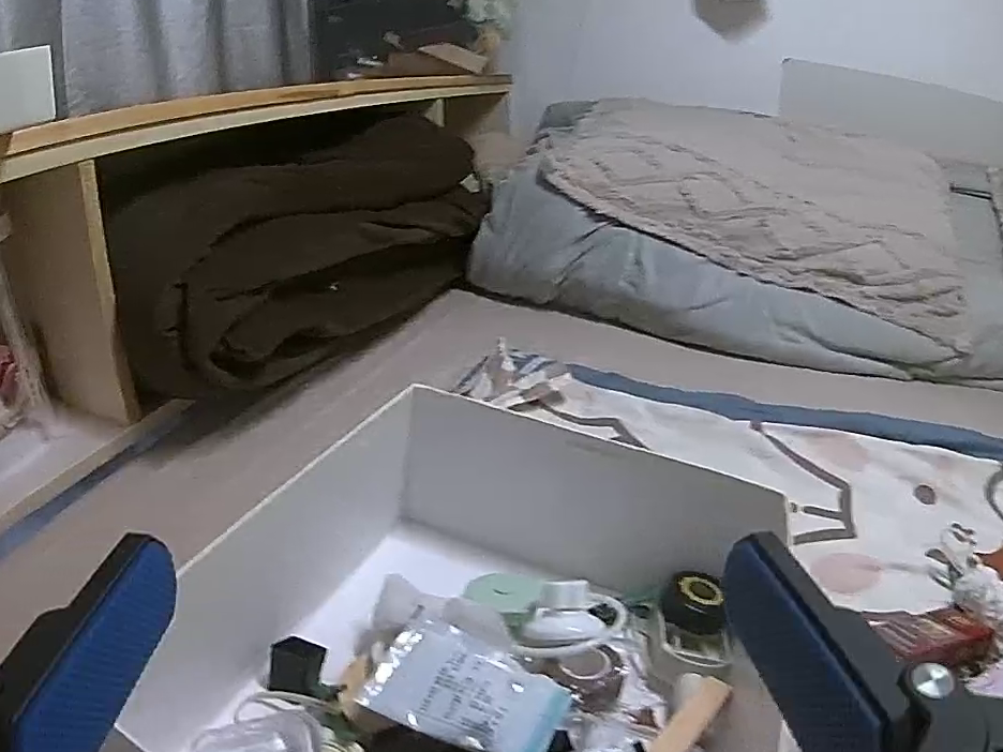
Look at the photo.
Find the true width of the brown blanket.
It measures about 20.1cm.
What's the depth to the white box seen at [447, 490]?
Roughly 46.4cm from the viewpoint.
Checking: how far is the brown blanket from my camera right now?
That's 56.5cm.
